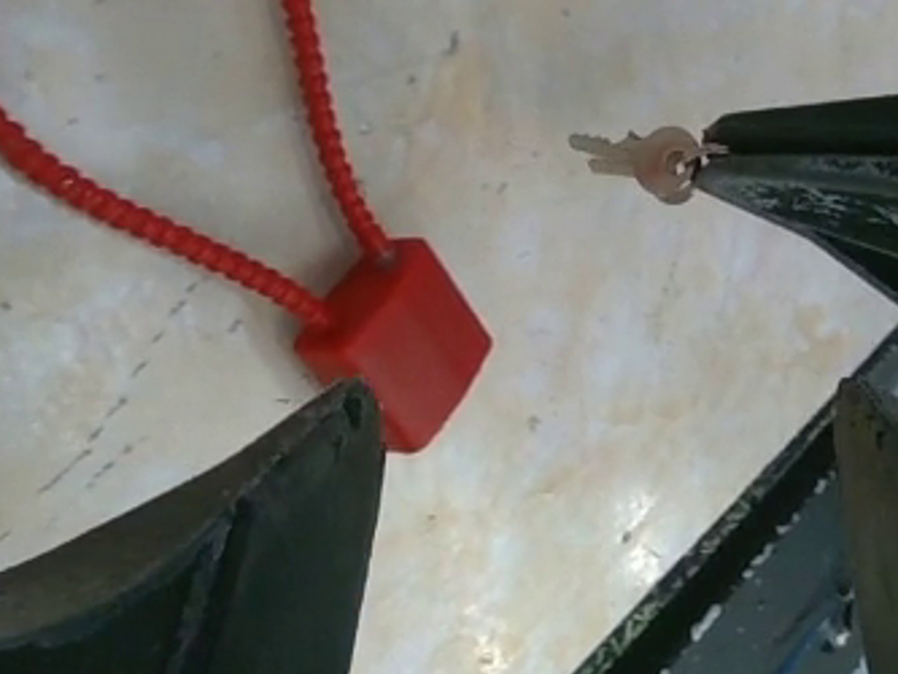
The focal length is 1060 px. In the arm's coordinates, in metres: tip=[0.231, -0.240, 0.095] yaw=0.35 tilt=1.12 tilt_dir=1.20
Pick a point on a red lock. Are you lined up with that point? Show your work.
Red lock: pixel (408, 335)
Where the gripper would land if lowered straight down: (252, 338)
Offset right in the picture ≈ 0.024 m
Offset up in the picture ≈ -0.001 m
Picture right, in the arm's axes = (cos(yaw), sin(yaw)) = (cos(0.35), sin(0.35)) = (0.939, 0.343)
Picture up, in the arm's axes = (-sin(yaw), cos(yaw)) = (-0.343, 0.939)
Move = offset right * picture right + offset up * picture up = 0.024 * (0.939, 0.343) + (-0.001) * (-0.343, 0.939) = (0.023, 0.007) m
Goal = tip + move = (0.231, -0.240) + (0.023, 0.007) = (0.254, -0.233) m
Length of the move = sqrt(0.023^2 + 0.007^2) = 0.024 m
Lined up (within 0.02 m)? 0.024 >= 0.02, so no
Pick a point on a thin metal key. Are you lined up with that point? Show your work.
Thin metal key: pixel (659, 160)
Where the gripper would land if lowered straight down: (252, 338)
Offset right in the picture ≈ 0.065 m
Offset up in the picture ≈ 0.033 m
Picture right, in the arm's axes = (cos(yaw), sin(yaw)) = (cos(0.35), sin(0.35)) = (0.939, 0.343)
Picture up, in the arm's axes = (-sin(yaw), cos(yaw)) = (-0.343, 0.939)
Move = offset right * picture right + offset up * picture up = 0.065 * (0.939, 0.343) + 0.033 * (-0.343, 0.939) = (0.050, 0.053) m
Goal = tip + move = (0.231, -0.240) + (0.050, 0.053) = (0.281, -0.187) m
Length of the move = sqrt(0.050^2 + 0.053^2) = 0.073 m
Lined up (within 0.02 m)? 0.073 >= 0.02, so no
